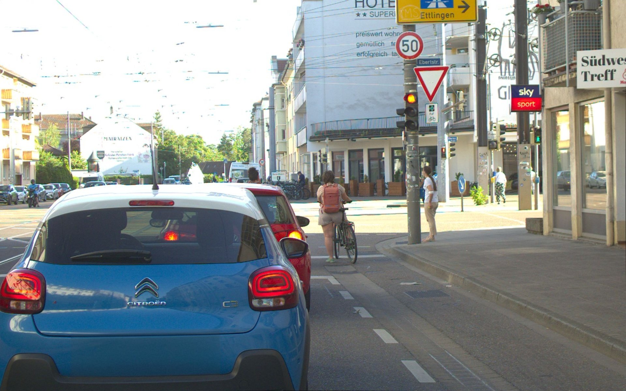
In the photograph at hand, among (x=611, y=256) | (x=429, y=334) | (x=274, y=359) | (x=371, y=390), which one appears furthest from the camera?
(x=611, y=256)

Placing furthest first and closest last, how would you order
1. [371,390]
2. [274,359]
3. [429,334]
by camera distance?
[429,334], [371,390], [274,359]

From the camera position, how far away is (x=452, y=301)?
45.0 feet

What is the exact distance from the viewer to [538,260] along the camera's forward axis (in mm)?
17259

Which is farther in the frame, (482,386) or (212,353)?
(482,386)

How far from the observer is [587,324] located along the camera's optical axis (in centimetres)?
1050

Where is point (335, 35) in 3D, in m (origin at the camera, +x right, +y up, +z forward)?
(1.60, 10.25, 73.83)

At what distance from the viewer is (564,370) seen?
28.9ft

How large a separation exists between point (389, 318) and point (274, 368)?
683 centimetres

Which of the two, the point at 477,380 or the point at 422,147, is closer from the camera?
the point at 477,380

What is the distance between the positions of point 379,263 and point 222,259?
1457 cm

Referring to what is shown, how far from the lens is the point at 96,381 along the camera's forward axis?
5529mm

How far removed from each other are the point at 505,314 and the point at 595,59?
22.6 ft

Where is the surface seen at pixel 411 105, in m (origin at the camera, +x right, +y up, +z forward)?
(6.69, 5.70, 74.25)

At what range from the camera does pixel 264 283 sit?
587 cm

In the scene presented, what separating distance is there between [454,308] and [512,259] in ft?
16.5

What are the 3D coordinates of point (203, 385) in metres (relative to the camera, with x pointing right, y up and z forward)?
(-0.53, -0.96, 5.57)

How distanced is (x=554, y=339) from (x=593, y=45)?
9.86m

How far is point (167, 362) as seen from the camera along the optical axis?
18.2 ft

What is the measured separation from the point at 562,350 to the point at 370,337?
1.94 m

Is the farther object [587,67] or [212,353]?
[587,67]

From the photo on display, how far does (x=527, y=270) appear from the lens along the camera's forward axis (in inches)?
622

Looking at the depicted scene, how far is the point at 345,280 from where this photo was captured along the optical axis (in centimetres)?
1714
